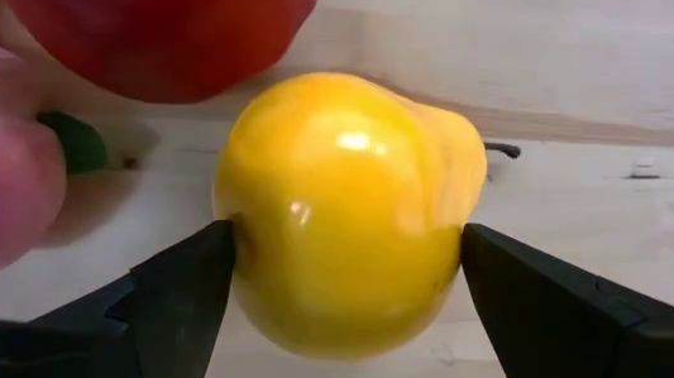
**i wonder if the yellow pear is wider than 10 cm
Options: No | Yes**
No

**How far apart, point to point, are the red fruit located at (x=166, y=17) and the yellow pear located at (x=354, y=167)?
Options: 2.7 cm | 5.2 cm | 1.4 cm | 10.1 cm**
5.2 cm

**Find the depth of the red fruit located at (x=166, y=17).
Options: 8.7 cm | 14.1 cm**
8.7 cm

